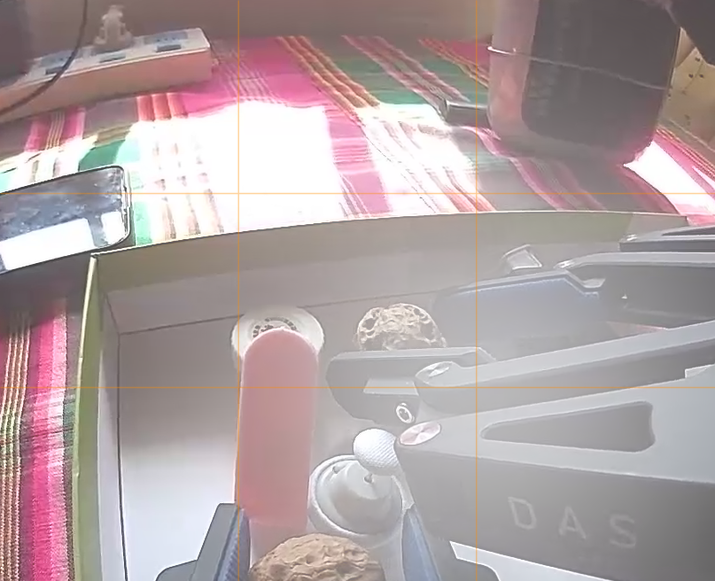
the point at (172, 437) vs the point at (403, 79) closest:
The point at (172, 437)
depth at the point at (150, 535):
122 millimeters
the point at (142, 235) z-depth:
217 millimeters
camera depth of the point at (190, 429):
149 millimeters
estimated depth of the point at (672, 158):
381 millimeters
